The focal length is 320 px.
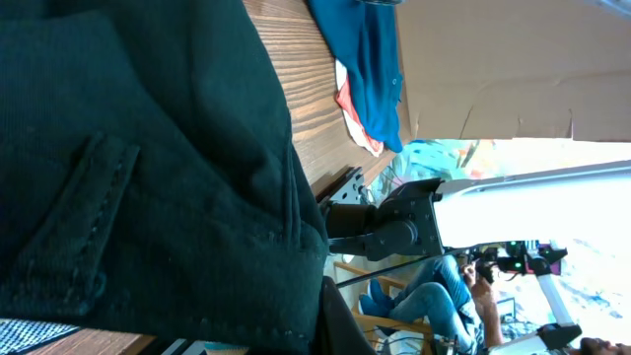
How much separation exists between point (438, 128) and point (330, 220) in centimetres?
55.0

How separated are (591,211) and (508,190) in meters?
0.060

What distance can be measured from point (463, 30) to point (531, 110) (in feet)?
0.780

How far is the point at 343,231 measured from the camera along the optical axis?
368 millimetres

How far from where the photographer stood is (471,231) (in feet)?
0.981

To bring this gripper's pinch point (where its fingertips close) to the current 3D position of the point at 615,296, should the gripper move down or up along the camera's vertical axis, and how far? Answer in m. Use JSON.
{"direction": "down", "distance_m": 0.709}

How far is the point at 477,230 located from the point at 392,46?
0.469 m

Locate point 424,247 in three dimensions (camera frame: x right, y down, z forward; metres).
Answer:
(0.107, 0.068, 0.316)

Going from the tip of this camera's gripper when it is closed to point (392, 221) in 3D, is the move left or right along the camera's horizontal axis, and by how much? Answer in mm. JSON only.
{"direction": "right", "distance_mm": 78}

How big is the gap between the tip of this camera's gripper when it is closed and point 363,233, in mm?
265

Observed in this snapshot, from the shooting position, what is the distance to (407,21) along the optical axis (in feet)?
2.308

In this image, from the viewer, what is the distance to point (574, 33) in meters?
0.604

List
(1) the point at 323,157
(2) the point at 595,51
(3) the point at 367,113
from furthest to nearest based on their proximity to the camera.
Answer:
1. (2) the point at 595,51
2. (3) the point at 367,113
3. (1) the point at 323,157

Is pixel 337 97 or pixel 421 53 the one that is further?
pixel 421 53

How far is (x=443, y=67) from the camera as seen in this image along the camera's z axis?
72.7 centimetres

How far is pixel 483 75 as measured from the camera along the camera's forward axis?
705 millimetres

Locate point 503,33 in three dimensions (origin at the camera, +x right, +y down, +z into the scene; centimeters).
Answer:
(38.3, -29.8, 64.8)

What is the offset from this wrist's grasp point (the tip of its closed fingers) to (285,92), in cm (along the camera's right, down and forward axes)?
(-3.6, -13.7, 28.7)

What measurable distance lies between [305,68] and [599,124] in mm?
670

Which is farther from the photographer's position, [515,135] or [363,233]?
[515,135]

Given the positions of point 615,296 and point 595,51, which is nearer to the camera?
point 595,51

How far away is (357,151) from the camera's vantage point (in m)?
0.547

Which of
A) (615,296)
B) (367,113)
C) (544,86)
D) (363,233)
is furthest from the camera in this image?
(615,296)

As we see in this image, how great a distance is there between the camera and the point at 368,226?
35.2cm

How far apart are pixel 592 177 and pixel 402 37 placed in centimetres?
56.9

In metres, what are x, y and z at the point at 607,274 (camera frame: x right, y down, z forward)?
(1.855, 0.611, 2.014)

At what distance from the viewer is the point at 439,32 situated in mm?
691
